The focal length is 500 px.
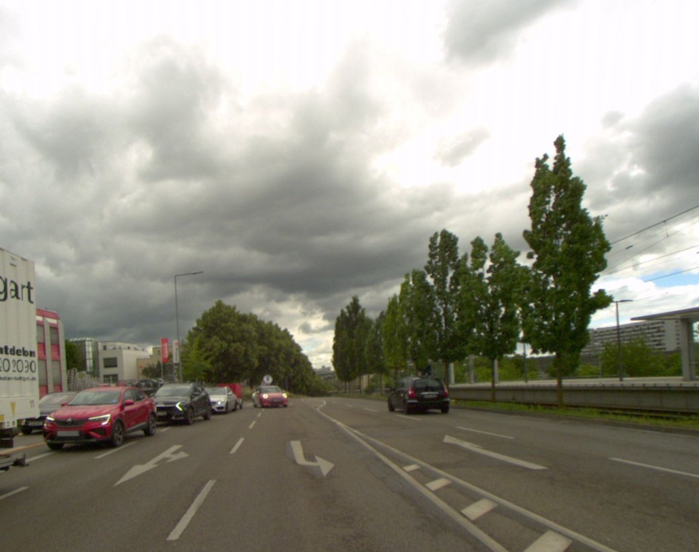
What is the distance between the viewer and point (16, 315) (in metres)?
7.17

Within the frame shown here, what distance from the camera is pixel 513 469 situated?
342 inches

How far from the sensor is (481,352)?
23.5 meters

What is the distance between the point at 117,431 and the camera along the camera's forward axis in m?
11.4

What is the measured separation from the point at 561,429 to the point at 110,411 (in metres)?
12.3

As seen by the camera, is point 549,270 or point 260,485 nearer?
point 260,485

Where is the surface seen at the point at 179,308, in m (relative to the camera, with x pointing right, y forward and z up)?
(-14.78, 42.23, -2.78)

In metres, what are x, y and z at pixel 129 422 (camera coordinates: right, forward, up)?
(-5.86, 12.24, -3.80)

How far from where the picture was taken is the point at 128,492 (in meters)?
6.95

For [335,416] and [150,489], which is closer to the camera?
[150,489]

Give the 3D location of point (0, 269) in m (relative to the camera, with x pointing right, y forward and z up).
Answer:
(-5.14, 6.95, 0.13)

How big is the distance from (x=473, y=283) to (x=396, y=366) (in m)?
16.6

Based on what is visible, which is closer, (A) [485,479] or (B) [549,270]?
(A) [485,479]

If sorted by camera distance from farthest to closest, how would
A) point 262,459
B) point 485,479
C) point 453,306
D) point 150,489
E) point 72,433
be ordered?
point 453,306, point 72,433, point 262,459, point 485,479, point 150,489

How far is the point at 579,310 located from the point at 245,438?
11985mm

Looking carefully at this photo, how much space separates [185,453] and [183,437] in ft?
11.8

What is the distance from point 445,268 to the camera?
97.8 ft

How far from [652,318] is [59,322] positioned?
40.6m

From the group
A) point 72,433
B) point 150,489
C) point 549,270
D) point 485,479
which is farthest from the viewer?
point 549,270

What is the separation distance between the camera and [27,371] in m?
7.30

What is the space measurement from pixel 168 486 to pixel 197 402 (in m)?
11.8

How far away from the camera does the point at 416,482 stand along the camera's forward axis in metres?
7.72

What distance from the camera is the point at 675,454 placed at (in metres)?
9.93
